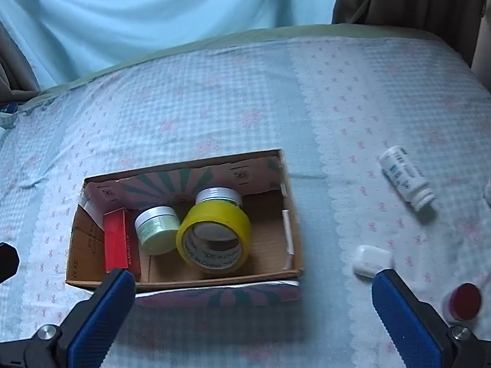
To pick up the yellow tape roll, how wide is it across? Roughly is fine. Maybe 4 inches.
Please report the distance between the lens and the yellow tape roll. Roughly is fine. Roughly 15 inches.
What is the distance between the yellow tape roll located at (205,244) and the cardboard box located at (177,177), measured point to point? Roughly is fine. Best guess: 4 inches.
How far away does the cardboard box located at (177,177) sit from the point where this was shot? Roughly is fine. The cardboard box located at (177,177) sits about 16 inches away.
